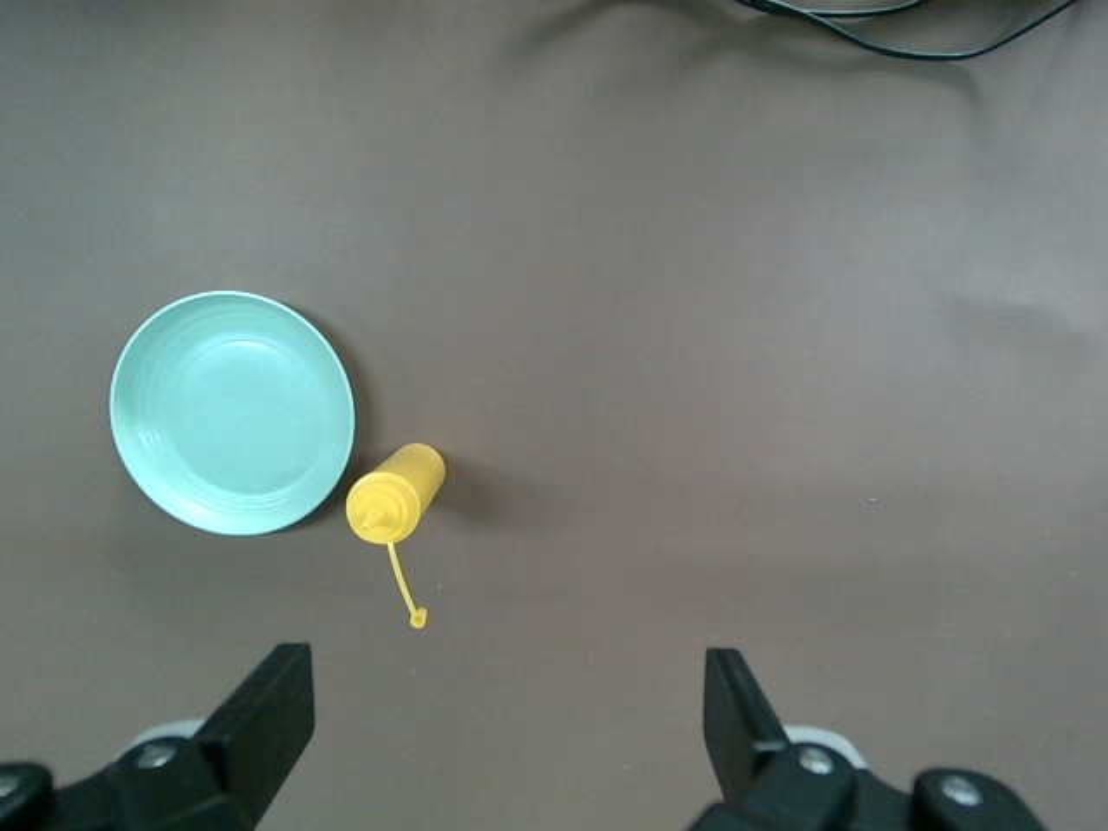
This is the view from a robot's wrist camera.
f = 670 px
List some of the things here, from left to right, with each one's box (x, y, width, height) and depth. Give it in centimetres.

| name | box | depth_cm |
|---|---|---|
| turquoise plate | [109, 291, 246, 244] | 56.5 |
| yellow squeeze bottle | [346, 443, 99, 185] | 42.7 |

